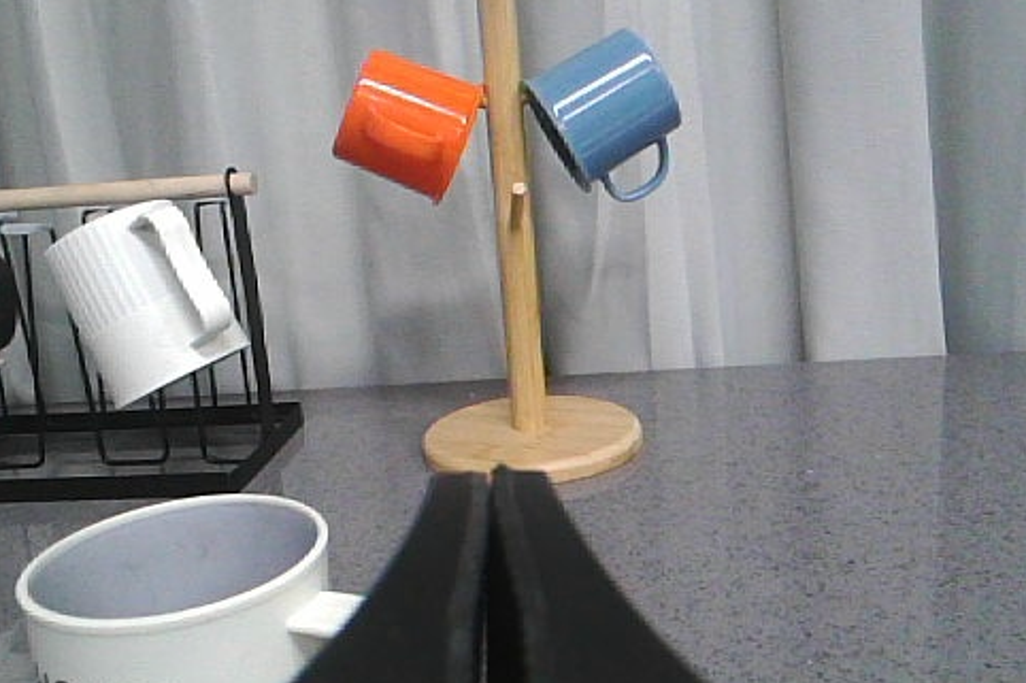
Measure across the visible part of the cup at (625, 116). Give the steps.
Real size ≈ 7.2 cm
Endpoints: (558, 154), (672, 91)
Size in pixels = √((672 - 558)² + (154 - 91)²) = 130 px
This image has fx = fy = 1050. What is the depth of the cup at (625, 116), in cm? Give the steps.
Distance from the camera = focal length · real size / size in pixels = 1050 · 7.2 / 130 = 58.2 cm
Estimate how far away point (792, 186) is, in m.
0.755
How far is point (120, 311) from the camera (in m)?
0.575
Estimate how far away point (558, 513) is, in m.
0.101
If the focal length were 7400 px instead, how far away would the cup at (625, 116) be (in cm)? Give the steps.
Distance from the camera = focal length · real size / size in pixels = 7400 · 7.2 / 130 = 409.8 cm
